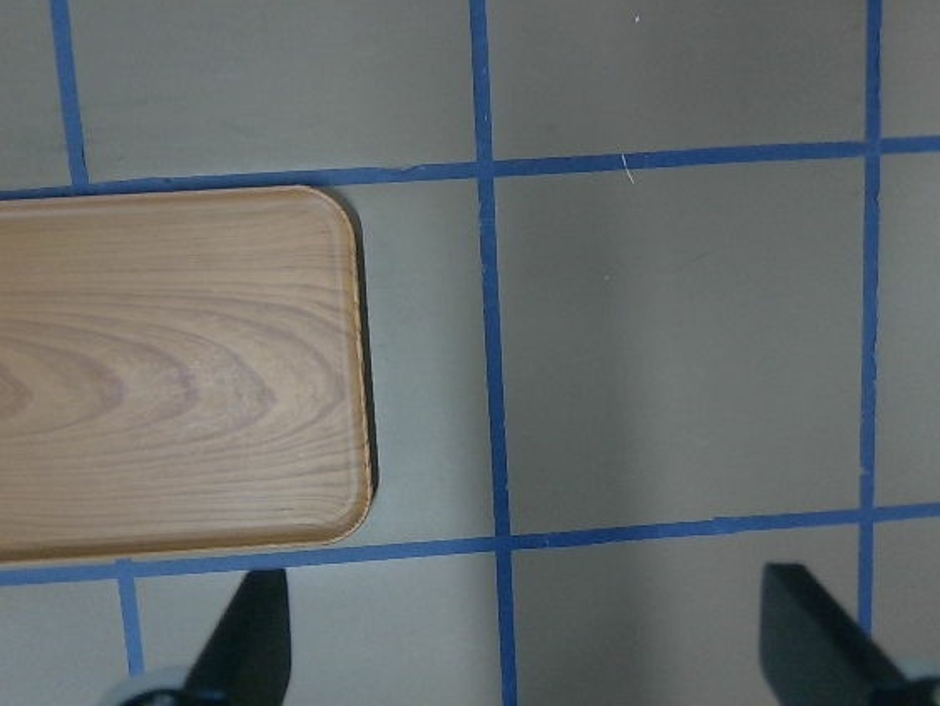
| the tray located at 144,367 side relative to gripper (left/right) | Left. |
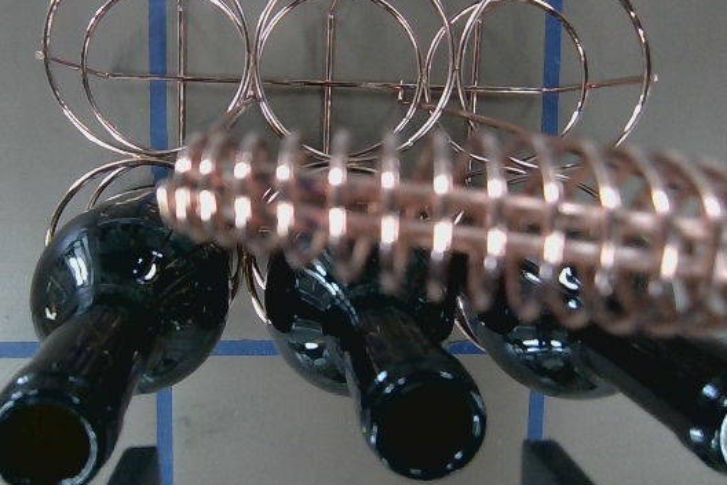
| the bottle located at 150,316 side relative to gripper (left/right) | Left. |
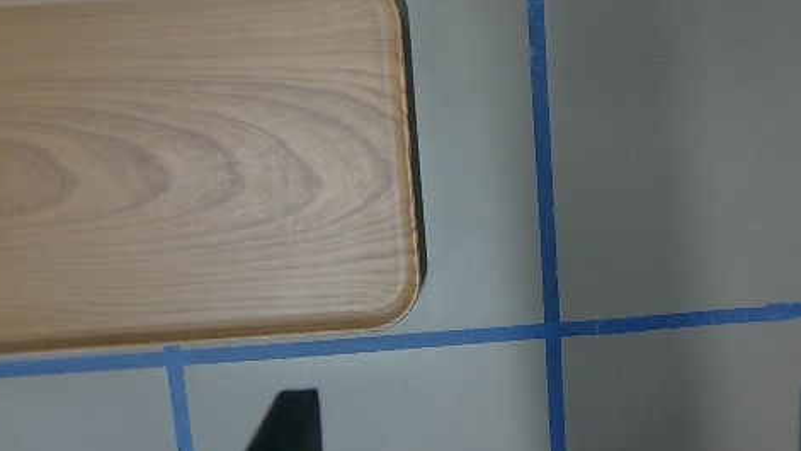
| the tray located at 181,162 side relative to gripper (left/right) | Left. |
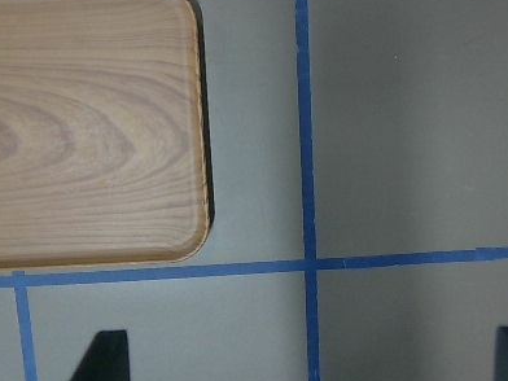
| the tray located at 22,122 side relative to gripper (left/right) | Left. |
